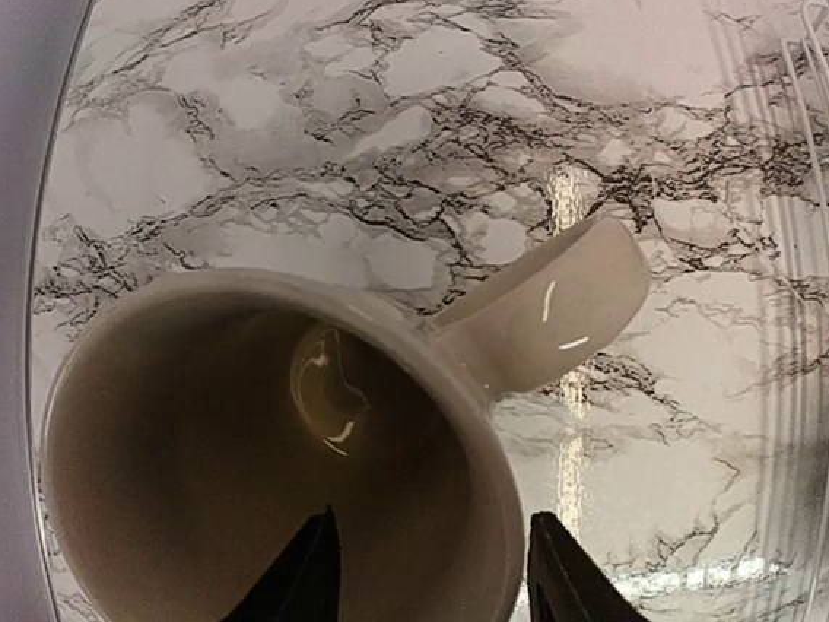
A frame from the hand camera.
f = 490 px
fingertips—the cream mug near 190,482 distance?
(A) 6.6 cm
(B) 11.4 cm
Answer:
(A)
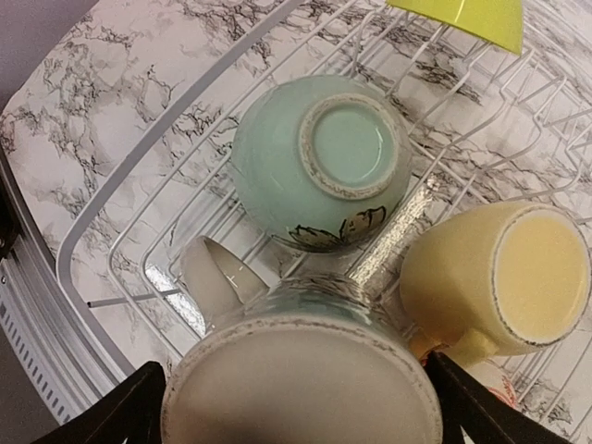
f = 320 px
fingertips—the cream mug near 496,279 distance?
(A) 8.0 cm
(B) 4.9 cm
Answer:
(A)
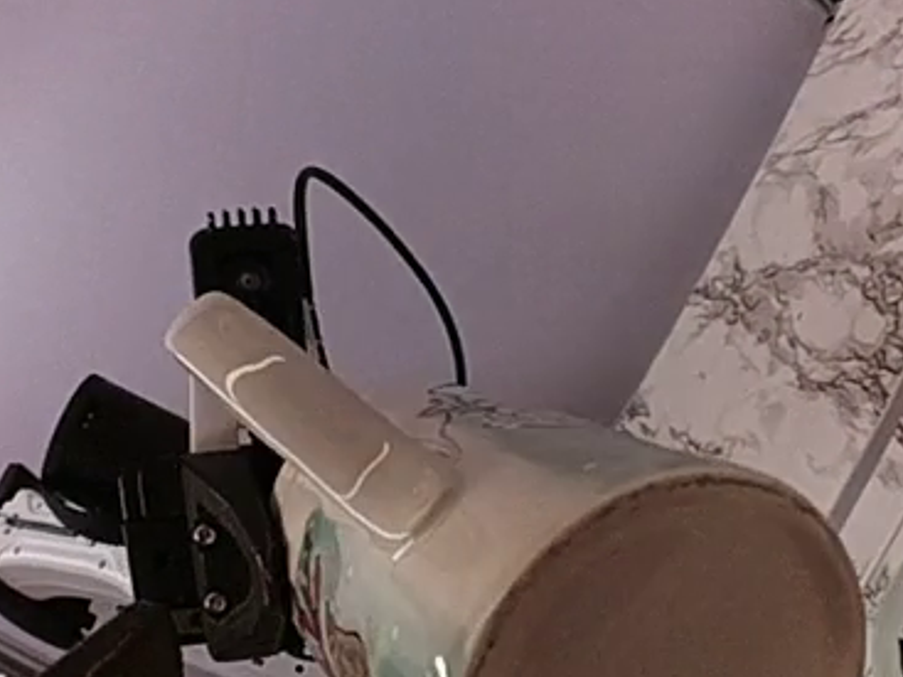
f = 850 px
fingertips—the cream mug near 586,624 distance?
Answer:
0.9 cm
